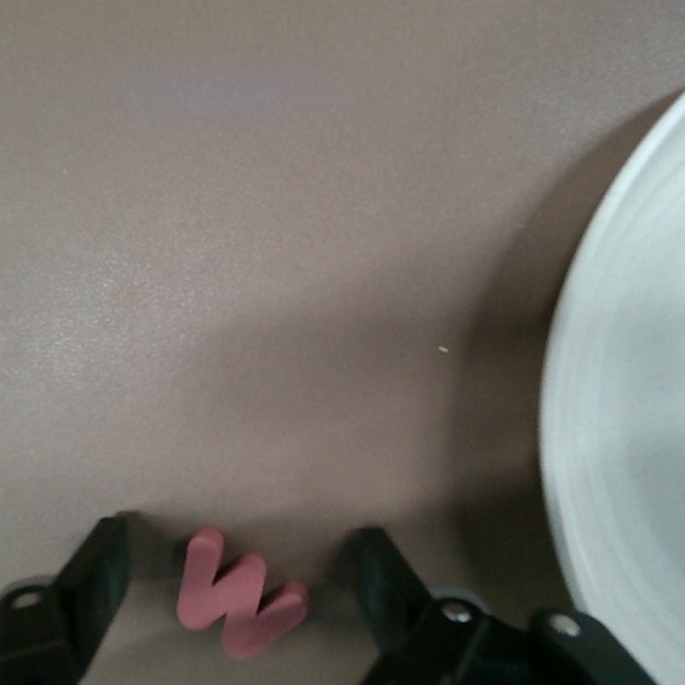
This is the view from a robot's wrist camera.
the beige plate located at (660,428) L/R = Right
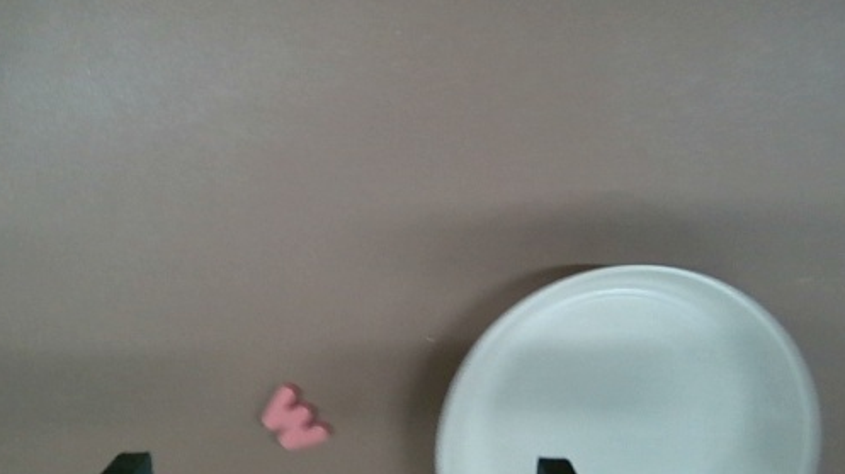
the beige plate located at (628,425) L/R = Right
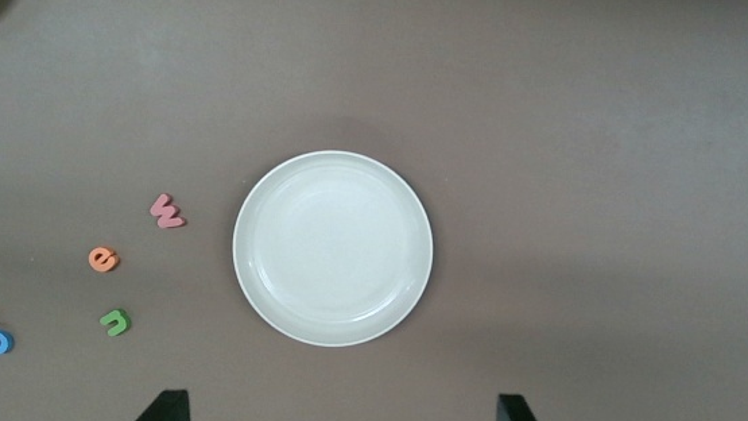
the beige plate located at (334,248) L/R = Left
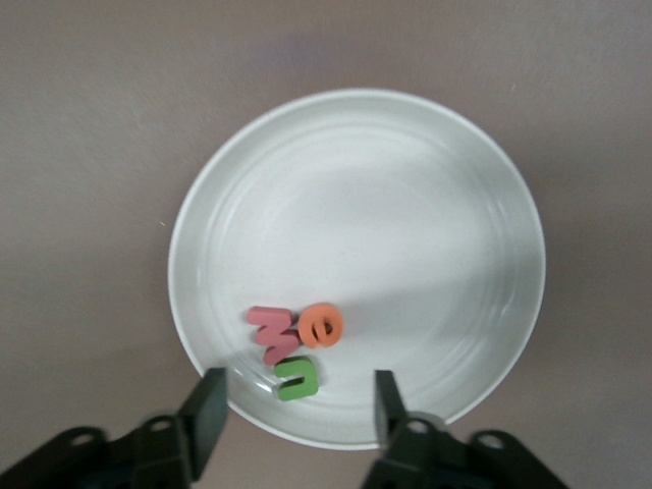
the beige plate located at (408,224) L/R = Right
